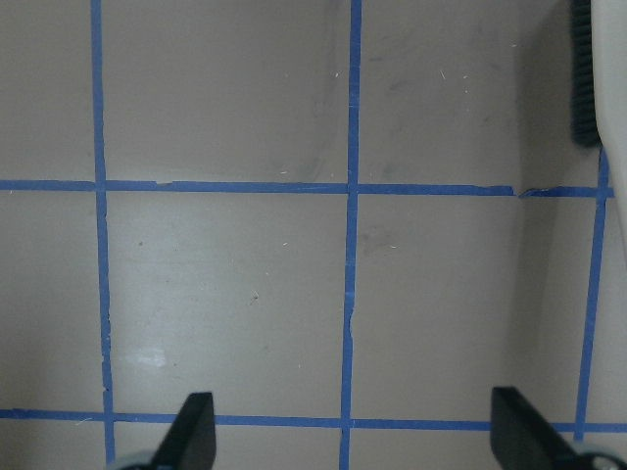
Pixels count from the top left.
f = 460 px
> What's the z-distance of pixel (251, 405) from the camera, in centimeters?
46.7
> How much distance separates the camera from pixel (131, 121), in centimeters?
43.2
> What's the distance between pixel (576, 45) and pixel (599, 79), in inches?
2.4
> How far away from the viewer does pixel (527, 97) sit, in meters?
0.421
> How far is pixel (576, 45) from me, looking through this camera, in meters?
0.413
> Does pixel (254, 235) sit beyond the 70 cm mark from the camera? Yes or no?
no
